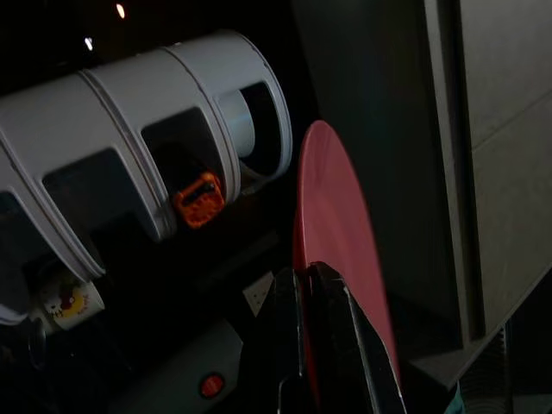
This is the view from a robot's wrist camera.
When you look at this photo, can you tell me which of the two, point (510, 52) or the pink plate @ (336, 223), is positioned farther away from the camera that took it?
point (510, 52)

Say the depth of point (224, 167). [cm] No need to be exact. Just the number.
34

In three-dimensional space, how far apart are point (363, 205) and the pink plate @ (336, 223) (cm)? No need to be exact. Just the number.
5

